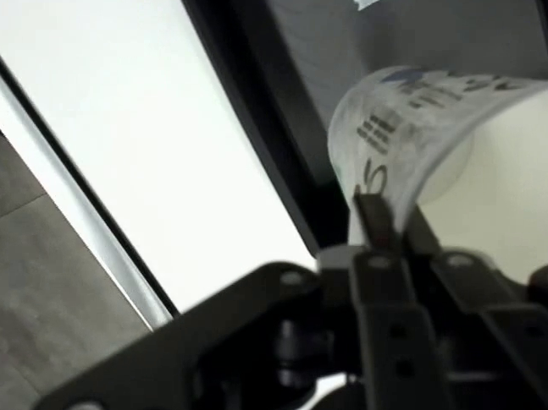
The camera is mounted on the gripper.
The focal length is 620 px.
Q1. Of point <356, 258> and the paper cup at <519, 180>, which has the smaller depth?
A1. point <356, 258>

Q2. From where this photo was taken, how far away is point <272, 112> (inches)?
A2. roughly 12.3 in

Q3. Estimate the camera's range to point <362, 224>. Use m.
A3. roughly 0.150 m

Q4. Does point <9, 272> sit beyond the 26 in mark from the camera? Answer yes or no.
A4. yes

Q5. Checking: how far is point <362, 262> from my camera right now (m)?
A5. roughly 0.128 m

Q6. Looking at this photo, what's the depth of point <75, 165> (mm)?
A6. roughly 325 mm

